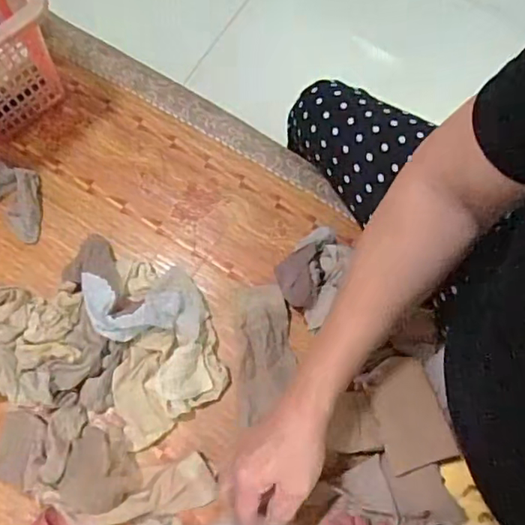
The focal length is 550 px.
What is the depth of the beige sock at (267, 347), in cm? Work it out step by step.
Opposite edges: (256, 285), (257, 421)
Real span ≈ 14.5 cm
Span in pixels = √((257 - 256)² + (421 - 285)²) = 136 px
Depth = focal length · real span / span in pixels = 550 · 14.5 / 136 = 58.6 cm
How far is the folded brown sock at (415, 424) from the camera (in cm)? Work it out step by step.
Opposite edges: (390, 359), (424, 466)
Real span ≈ 10.6 cm
Span in pixels = √((424 - 390)² + (466 - 359)²) = 112 px
Depth = focal length · real span / span in pixels = 550 · 10.6 / 112 = 52.1 cm
